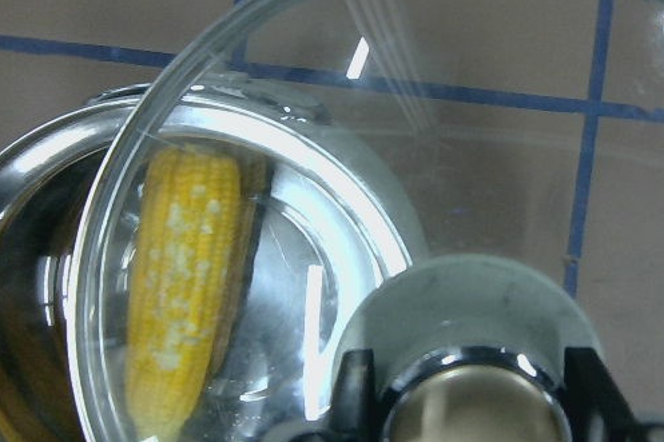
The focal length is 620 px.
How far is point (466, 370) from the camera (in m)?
0.141
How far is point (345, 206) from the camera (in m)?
0.299
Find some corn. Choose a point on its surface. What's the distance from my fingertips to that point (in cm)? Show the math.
Where the fingertips would meet: pixel (467, 382), depth ≈ 16.0 cm
Corn: pixel (186, 251), depth ≈ 32.8 cm
Forward = object depth − fingertip depth = 32.8 − 16.0 = 16.8 cm
Right of the fingertips ≈ -13.6 cm
Down from the fingertips ≈ -0.9 cm
Distance = √(forward² + right² + down²) = √(16.8² + (-13.6)² + (-0.9)²) = 21.6 cm
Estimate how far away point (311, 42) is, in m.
0.412
